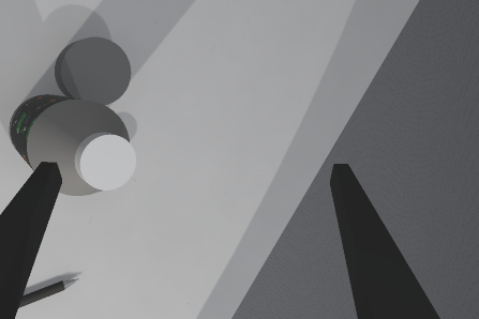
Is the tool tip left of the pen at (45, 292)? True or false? false
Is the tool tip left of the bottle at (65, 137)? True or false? false
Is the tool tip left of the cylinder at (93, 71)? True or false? false
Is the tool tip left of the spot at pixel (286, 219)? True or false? true
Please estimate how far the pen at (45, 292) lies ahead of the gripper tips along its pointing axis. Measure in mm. 112 millimeters
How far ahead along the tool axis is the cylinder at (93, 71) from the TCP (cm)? 22.7 centimeters
